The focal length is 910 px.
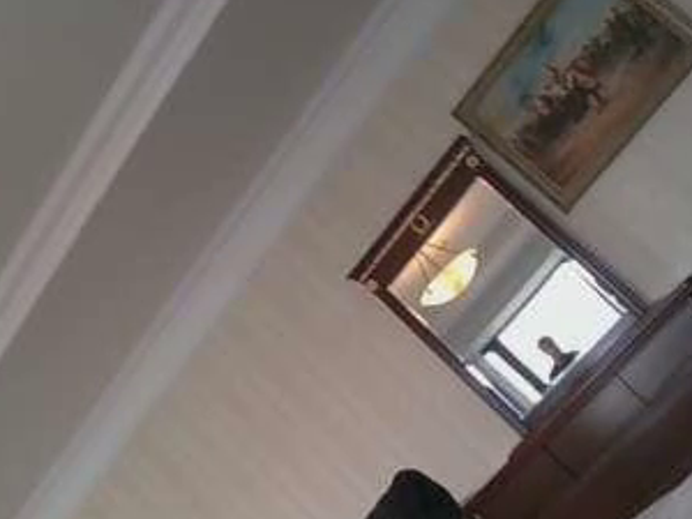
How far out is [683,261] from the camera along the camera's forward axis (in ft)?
10.858

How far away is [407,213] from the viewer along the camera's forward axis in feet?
12.046

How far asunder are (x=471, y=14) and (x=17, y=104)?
1772mm

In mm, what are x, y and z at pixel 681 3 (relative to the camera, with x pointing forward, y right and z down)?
(3301, 1197, -905)

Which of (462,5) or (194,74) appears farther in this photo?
(462,5)

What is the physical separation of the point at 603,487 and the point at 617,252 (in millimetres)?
917

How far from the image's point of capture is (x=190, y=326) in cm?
420.1

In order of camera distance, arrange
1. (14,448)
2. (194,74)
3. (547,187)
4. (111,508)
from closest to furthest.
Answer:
(194,74) → (547,187) → (14,448) → (111,508)

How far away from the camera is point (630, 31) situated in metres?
3.371

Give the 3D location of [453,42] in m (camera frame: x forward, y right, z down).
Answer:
(3.664, 0.425, -0.845)

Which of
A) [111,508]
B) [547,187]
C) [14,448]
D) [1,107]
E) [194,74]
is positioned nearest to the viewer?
[1,107]

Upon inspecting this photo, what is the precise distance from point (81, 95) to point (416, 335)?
5.316ft

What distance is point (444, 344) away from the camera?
366.1 cm

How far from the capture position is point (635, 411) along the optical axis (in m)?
2.947

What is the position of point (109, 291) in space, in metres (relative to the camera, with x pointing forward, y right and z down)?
(3.699, -0.957, 0.137)

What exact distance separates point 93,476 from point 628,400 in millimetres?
2788

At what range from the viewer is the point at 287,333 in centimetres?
403.1

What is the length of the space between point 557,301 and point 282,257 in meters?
1.229

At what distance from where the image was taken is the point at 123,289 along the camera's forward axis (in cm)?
376.6

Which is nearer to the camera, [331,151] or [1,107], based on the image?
[1,107]

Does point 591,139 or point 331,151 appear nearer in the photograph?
point 591,139

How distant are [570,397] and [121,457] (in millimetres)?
2416

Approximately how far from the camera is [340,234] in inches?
153.60
